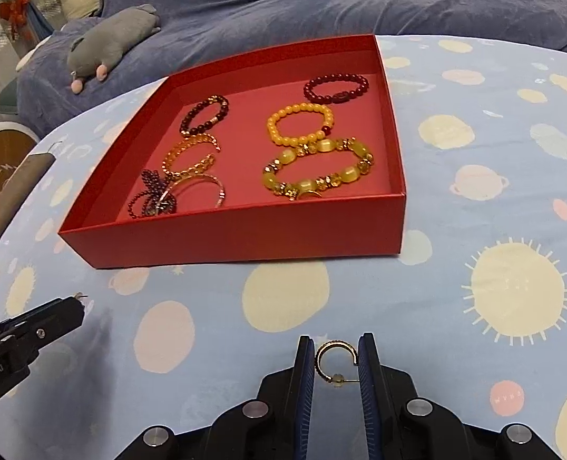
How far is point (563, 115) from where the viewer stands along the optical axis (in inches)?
8.81

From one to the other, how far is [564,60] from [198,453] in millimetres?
576

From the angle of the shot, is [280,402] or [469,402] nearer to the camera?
[280,402]

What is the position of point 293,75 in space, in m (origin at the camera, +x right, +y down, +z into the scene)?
(0.005, -0.173, 0.337)

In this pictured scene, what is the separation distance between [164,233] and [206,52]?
33.41 inches

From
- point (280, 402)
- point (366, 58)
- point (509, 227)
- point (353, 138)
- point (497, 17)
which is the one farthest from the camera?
point (497, 17)

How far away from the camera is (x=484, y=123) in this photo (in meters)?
0.23

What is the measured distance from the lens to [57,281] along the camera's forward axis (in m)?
0.26

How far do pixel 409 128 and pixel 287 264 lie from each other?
0.15 metres

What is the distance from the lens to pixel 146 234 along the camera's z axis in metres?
0.19

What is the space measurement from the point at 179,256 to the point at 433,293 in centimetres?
15.8

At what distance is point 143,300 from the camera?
0.21 metres

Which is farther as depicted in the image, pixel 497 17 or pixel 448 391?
pixel 497 17

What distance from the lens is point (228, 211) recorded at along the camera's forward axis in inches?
6.54

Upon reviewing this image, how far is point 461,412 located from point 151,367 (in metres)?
0.18

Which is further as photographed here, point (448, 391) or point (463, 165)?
point (463, 165)

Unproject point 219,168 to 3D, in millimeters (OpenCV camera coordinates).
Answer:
(-56, -53, 275)

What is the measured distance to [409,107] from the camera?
0.881 ft

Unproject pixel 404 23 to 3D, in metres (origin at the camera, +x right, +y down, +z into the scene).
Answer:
(0.288, -0.556, 0.692)

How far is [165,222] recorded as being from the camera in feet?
0.59

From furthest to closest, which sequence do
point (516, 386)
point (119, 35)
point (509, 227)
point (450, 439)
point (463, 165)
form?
point (119, 35) > point (463, 165) > point (509, 227) > point (516, 386) > point (450, 439)

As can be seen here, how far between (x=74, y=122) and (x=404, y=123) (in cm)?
64.8

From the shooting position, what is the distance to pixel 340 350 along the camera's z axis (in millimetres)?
157
